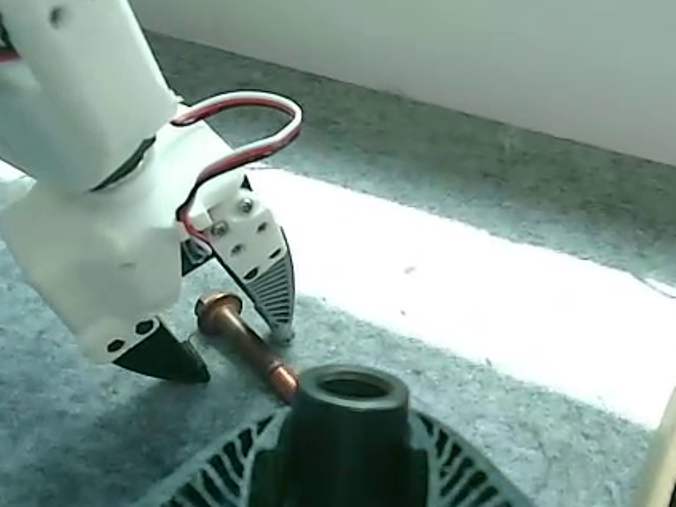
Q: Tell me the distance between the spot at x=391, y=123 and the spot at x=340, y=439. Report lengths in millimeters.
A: 362 millimeters
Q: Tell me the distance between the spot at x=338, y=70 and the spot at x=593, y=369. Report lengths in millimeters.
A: 297 millimeters
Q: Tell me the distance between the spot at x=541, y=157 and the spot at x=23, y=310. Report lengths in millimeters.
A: 298 millimeters
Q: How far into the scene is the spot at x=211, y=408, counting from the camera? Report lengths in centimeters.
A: 26.8 centimeters
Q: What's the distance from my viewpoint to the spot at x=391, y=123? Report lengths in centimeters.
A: 46.0 centimeters
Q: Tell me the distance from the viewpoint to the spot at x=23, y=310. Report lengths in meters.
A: 0.306 meters
